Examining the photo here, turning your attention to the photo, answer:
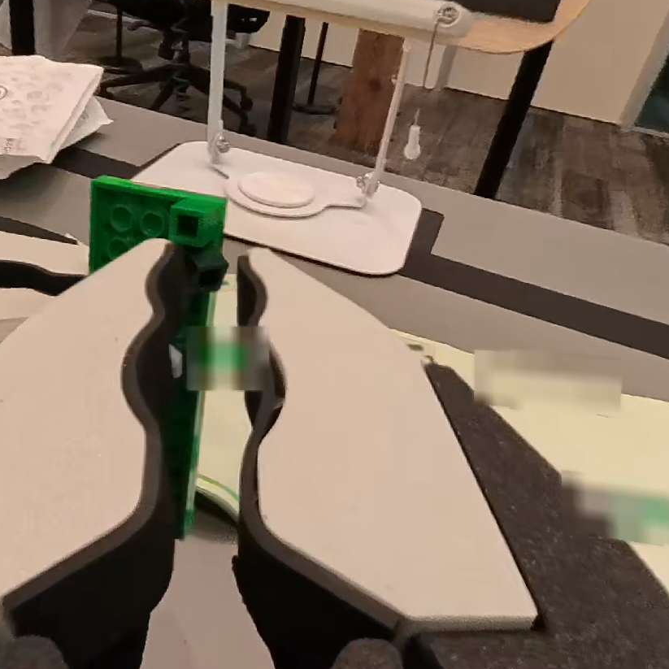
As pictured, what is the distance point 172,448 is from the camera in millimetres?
167

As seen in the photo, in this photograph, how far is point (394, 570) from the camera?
71mm

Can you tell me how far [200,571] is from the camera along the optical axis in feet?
0.827

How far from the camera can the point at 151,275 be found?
109mm

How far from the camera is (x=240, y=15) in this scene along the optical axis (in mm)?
2410

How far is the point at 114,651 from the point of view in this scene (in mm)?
217

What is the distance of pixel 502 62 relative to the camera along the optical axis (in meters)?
3.674
